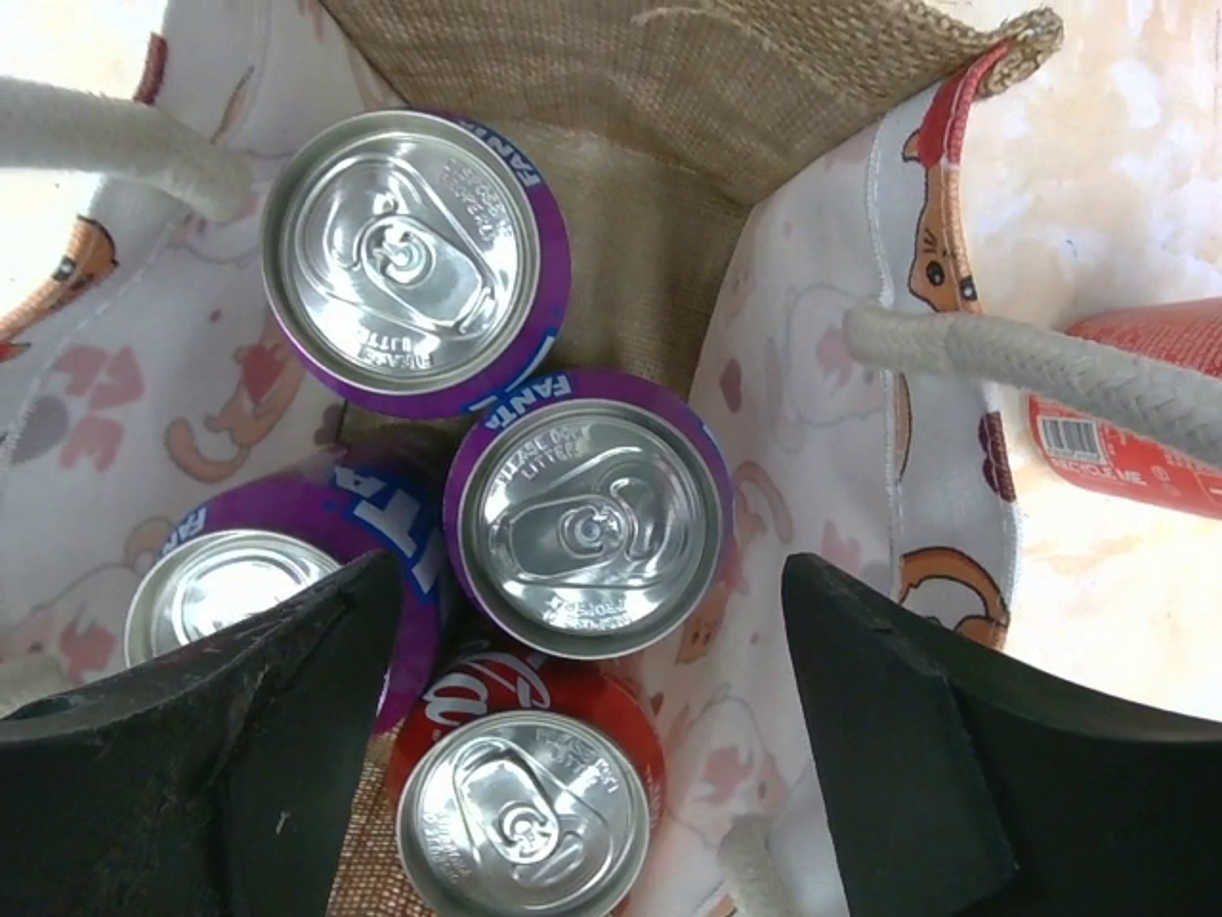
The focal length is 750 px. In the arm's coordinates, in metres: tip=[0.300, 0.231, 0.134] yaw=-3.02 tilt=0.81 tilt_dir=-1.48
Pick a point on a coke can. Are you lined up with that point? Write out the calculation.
Coke can: pixel (1096, 457)
Where the gripper would land, going straight down: (591, 560)
Gap right in the picture ~ 0.161 m
Gap up in the picture ~ 0.019 m
Picture right, in the arm's axes = (cos(yaw), sin(yaw)) = (cos(-3.02), sin(-3.02)) = (-0.993, -0.121)
Picture up, in the arm's axes = (-sin(yaw), cos(yaw)) = (0.121, -0.993)
Move = gap right * picture right + gap up * picture up = 0.161 * (-0.993, -0.121) + 0.019 * (0.121, -0.993) = (-0.158, -0.038) m
Target = tip + move = (0.300, 0.231) + (-0.158, -0.038) = (0.142, 0.193) m
Length of the move = sqrt((-0.158)**2 + (-0.038)**2) = 0.163 m
Lined up (within 0.02 m)? 0.163 >= 0.02, so no
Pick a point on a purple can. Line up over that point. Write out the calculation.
Purple can: pixel (417, 268)
Where the gripper would land, going straight down: (591, 560)
Gap right in the picture ~ -0.034 m
Gap up in the picture ~ 0.058 m
Picture right, in the arm's axes = (cos(yaw), sin(yaw)) = (cos(-3.02), sin(-3.02)) = (-0.993, -0.121)
Picture up, in the arm's axes = (-sin(yaw), cos(yaw)) = (0.121, -0.993)
Move = gap right * picture right + gap up * picture up = -0.034 * (-0.993, -0.121) + 0.058 * (0.121, -0.993) = (0.041, -0.053) m
Target = tip + move = (0.300, 0.231) + (0.041, -0.053) = (0.341, 0.178) m
Length of the move = sqrt(0.041**2 + (-0.053)**2) = 0.067 m
Already lined up (within 0.02 m)? 0.067 >= 0.02, so no
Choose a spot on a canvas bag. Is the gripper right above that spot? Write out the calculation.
Canvas bag: pixel (117, 447)
Where the gripper would land, going straight down: (591, 560)
Gap right in the picture ~ -0.105 m
Gap up in the picture ~ 0.022 m
Picture right, in the arm's axes = (cos(yaw), sin(yaw)) = (cos(-3.02), sin(-3.02)) = (-0.993, -0.121)
Picture up, in the arm's axes = (-sin(yaw), cos(yaw)) = (0.121, -0.993)
Move = gap right * picture right + gap up * picture up = -0.105 * (-0.993, -0.121) + 0.022 * (0.121, -0.993) = (0.107, -0.009) m
Target = tip + move = (0.300, 0.231) + (0.107, -0.009) = (0.407, 0.222) m
Length of the move = sqrt(0.107**2 + (-0.009)**2) = 0.107 m
Lined up (within 0.02 m)? 0.107 >= 0.02, so no
